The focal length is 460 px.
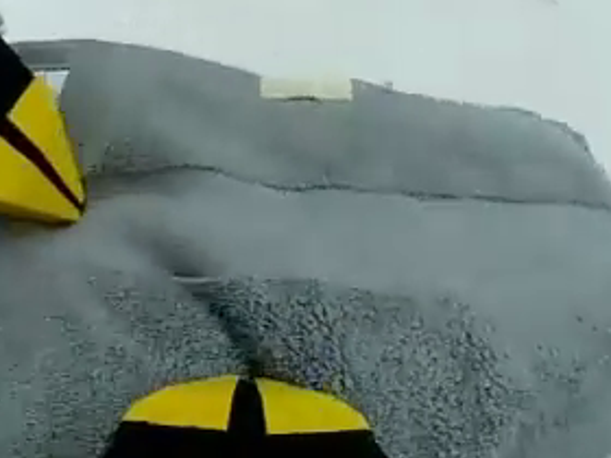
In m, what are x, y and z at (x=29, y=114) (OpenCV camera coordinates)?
(-0.088, -0.035, 0.125)

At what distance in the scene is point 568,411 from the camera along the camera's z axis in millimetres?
122

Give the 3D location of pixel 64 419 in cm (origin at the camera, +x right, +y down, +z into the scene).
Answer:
(-6.0, 5.3, 10.1)

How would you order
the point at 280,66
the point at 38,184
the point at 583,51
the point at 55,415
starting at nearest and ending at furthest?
the point at 55,415 < the point at 38,184 < the point at 280,66 < the point at 583,51

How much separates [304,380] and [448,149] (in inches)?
4.38

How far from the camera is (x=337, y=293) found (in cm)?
13.6

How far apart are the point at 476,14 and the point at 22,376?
0.367 meters

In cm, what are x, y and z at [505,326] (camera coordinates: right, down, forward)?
(6.4, 3.2, 13.7)

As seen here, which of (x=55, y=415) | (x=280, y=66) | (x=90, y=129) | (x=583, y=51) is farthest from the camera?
(x=583, y=51)

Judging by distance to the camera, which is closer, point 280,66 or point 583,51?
point 280,66

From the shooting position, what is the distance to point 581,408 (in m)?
0.123

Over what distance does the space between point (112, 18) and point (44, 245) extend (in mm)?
177

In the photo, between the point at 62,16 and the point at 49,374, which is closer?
the point at 49,374

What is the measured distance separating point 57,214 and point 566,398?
0.574 feet

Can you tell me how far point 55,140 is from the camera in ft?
0.442

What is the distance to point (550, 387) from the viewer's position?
126mm

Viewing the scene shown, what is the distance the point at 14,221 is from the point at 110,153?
4.3 cm

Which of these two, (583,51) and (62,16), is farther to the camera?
(583,51)

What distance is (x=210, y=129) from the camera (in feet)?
0.548

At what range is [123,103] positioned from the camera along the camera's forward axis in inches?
6.25

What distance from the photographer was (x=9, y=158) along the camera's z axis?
11.7 centimetres

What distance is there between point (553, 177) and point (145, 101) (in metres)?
0.174

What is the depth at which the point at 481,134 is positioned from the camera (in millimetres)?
187
